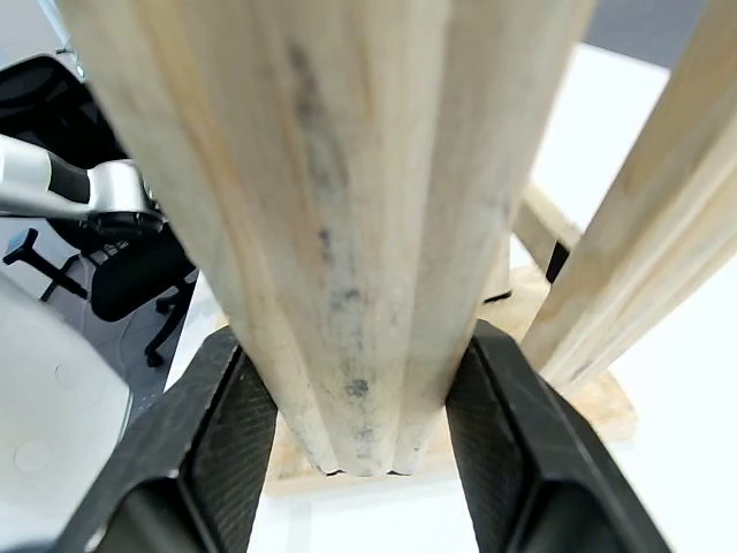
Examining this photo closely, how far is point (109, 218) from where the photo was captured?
0.42m
